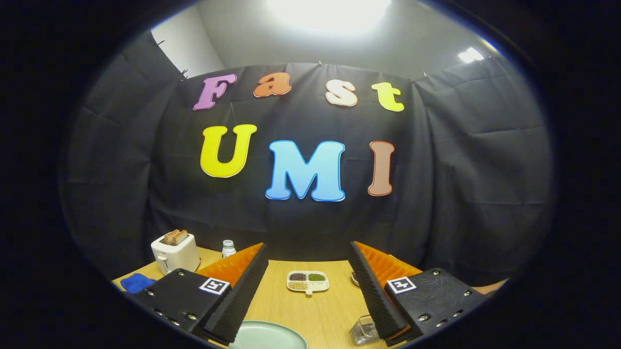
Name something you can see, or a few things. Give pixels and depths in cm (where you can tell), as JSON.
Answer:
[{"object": "blue cloth", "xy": [136, 283]}, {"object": "wire cutlery holder", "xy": [363, 329]}, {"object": "white toaster", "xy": [174, 253]}, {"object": "small white bottle", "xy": [228, 248], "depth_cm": 45.7}, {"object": "pale green plate", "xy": [269, 339]}]

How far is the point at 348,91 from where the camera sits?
686mm

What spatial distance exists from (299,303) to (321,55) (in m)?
1.543

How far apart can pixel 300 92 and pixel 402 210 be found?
31.49 inches

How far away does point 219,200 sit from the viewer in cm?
66.2

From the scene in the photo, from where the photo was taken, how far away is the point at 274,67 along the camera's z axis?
0.665 meters

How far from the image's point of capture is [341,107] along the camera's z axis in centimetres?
68.3

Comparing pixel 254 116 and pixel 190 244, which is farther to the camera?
pixel 254 116

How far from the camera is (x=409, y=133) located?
0.714 metres

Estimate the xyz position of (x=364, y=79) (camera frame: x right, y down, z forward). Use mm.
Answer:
(279, -569, 701)

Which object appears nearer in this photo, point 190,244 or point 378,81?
point 190,244

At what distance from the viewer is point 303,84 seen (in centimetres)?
67.1

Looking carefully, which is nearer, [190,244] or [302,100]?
[190,244]

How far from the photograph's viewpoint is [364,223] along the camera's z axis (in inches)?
27.24

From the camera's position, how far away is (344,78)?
2.268ft

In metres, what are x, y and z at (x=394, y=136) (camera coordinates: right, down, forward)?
(0.401, -0.213, 0.705)

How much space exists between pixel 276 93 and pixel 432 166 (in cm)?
87.5

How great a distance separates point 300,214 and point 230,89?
76.5 cm
